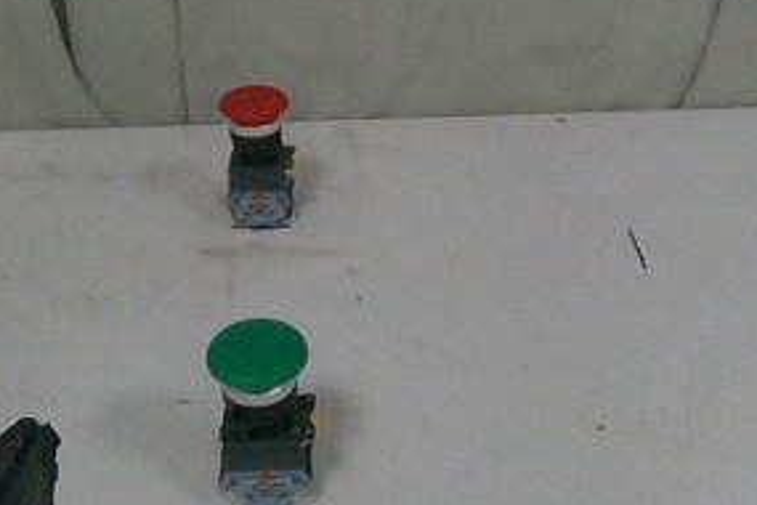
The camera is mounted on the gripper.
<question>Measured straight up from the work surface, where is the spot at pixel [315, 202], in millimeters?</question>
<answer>0 mm</answer>
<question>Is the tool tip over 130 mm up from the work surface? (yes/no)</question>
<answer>Yes</answer>
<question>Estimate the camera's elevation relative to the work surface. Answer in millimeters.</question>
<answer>341 mm</answer>
